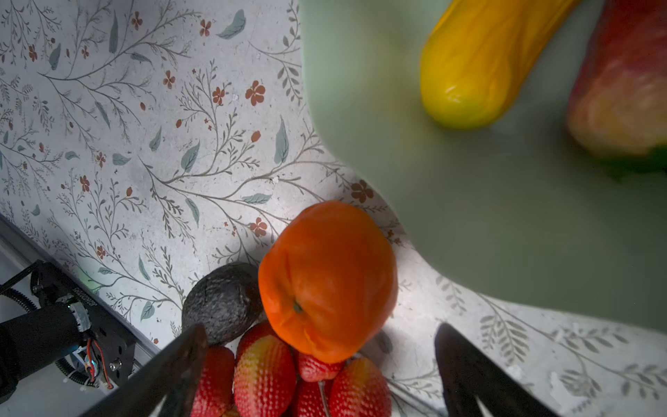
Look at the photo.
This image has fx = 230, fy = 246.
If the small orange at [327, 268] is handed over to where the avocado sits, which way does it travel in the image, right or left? left
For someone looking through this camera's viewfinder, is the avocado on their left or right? left
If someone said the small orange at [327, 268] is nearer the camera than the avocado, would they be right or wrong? right
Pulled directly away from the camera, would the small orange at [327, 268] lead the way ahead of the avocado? no
